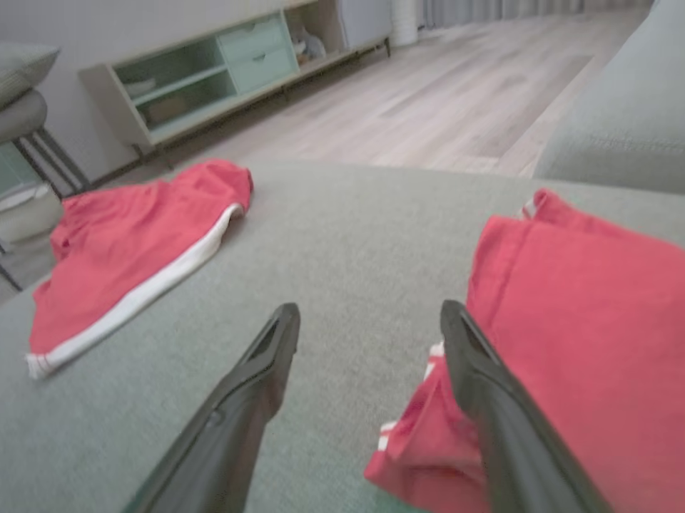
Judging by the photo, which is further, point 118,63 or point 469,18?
point 469,18

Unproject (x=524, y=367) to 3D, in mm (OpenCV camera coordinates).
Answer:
(61, 37, 112)

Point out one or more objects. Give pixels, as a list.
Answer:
- garment (656, 356)

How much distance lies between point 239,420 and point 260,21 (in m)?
2.33

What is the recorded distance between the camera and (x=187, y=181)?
38.1 centimetres

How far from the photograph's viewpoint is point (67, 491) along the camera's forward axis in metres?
0.17

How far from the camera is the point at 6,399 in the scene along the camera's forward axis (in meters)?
0.24

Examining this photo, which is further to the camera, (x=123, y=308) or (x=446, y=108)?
(x=446, y=108)

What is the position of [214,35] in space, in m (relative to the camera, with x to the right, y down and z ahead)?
(-0.628, -1.085, 1.836)

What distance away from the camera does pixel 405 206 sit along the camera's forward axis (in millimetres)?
295

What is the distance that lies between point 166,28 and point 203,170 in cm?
209.8

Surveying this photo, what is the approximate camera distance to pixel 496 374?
76mm

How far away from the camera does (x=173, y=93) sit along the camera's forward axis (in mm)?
1952

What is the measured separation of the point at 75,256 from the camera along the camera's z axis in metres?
0.35

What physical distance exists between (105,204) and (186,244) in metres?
0.14

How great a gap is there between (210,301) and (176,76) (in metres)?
2.12

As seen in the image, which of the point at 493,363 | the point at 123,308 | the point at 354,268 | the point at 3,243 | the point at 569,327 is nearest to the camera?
the point at 493,363

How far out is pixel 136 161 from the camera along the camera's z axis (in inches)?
79.33
